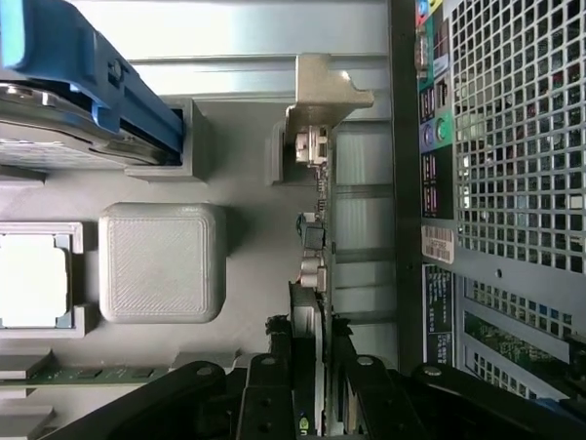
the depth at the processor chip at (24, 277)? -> 203 mm
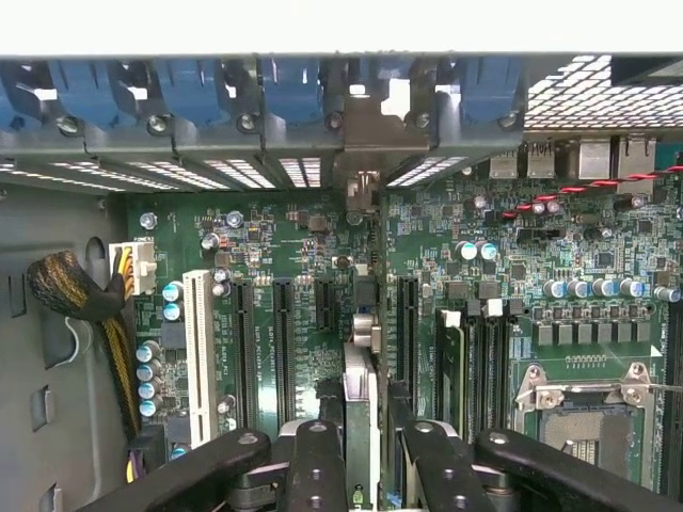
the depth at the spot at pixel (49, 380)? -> 152 mm
